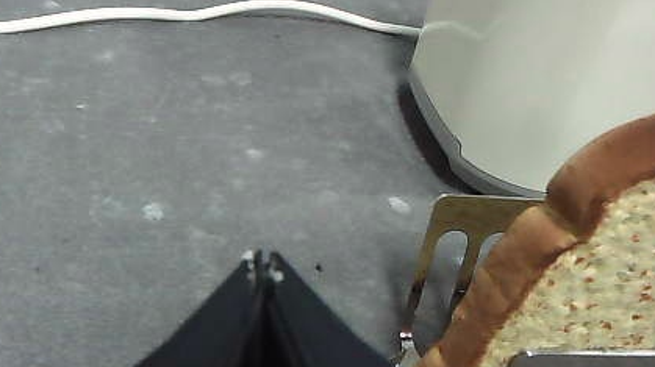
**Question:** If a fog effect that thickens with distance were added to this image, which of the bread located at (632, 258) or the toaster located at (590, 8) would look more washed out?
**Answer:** the toaster

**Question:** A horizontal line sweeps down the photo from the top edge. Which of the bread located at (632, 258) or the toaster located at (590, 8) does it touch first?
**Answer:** the toaster

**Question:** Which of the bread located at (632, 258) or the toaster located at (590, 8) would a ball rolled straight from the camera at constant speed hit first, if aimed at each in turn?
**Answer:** the bread

